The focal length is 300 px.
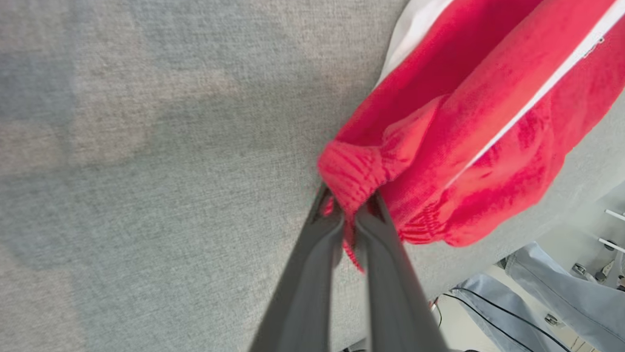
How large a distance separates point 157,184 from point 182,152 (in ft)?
0.055

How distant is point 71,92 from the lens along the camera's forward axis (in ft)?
0.340

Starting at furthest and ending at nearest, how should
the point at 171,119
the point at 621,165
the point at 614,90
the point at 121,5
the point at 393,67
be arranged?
the point at 621,165 > the point at 614,90 > the point at 393,67 > the point at 171,119 > the point at 121,5

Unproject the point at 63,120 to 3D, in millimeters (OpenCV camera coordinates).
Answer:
(-86, -19, 106)

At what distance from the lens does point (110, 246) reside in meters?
0.133

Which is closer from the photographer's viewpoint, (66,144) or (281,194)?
(66,144)

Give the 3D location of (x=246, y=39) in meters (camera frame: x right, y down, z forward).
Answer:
(-0.026, -0.054, 0.117)

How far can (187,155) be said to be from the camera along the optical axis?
0.128m

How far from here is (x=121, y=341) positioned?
16.0cm

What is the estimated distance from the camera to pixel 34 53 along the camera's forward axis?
95 mm

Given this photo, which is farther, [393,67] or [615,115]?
[615,115]

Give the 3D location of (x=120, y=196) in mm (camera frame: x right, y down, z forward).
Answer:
(-77, 8, 125)

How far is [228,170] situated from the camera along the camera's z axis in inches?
5.43

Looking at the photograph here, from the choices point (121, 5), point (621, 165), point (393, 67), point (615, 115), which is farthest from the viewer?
point (621, 165)

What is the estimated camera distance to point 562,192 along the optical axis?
1.061 ft

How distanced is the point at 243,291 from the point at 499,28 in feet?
0.666

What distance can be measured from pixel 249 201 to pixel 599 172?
0.460 meters

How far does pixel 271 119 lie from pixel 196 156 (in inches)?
1.40

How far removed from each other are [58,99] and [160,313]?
0.113 metres

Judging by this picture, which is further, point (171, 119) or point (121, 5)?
point (171, 119)

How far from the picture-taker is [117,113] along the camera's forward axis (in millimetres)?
111

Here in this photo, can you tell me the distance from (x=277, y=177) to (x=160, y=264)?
68mm

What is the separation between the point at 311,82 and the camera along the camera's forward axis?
135 mm
